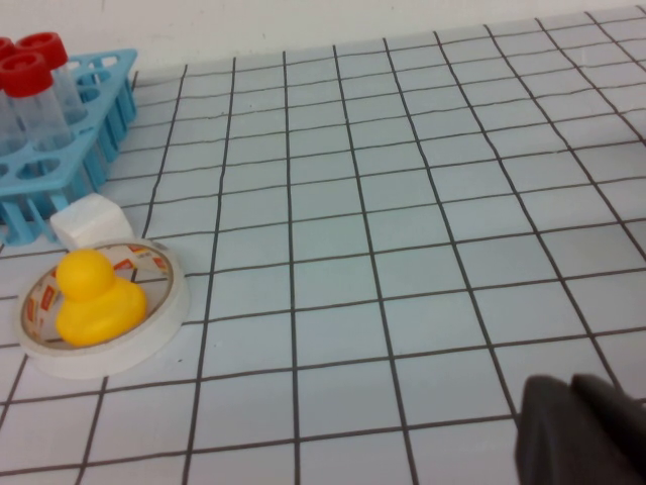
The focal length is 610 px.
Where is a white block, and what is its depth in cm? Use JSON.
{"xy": [93, 221], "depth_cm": 36.9}
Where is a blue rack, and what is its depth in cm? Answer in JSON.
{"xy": [41, 182], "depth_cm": 36.4}
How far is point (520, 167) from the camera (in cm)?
41.6
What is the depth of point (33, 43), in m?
0.39
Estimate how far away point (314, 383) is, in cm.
29.7
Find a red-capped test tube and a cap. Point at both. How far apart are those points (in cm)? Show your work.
Red-capped test tube: at (45, 42), depth ≈ 38.5 cm
Cap: at (25, 76), depth ≈ 35.9 cm
Offset across the image ≈ 2.8 cm
Depth offset = 38.5 − 35.9 = 2.6 cm
Straight-line distance = √(offset across the image² + depth offset²) = √(2.8² + 2.6²) = 3.8 cm
